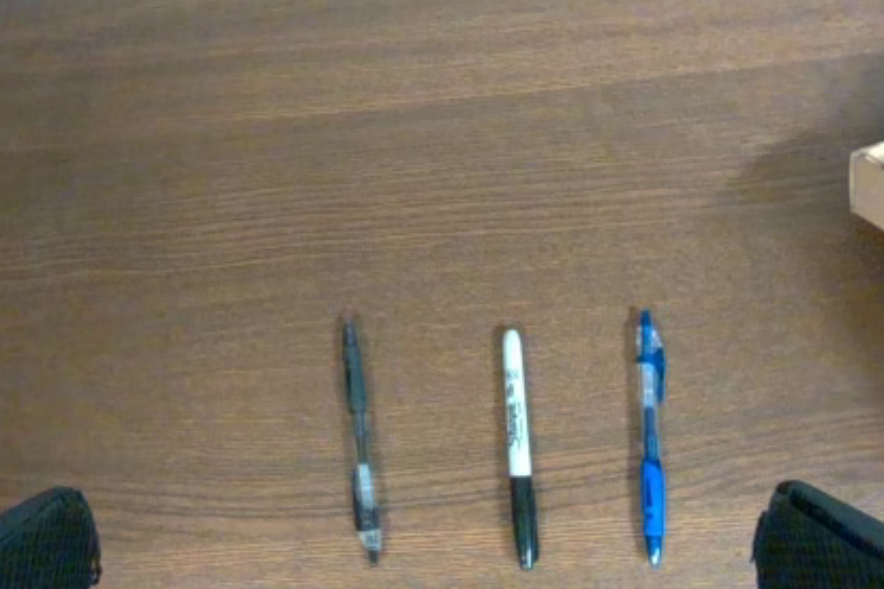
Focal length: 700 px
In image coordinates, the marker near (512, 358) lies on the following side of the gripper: right.
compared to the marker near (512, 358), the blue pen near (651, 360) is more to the right in this shot.
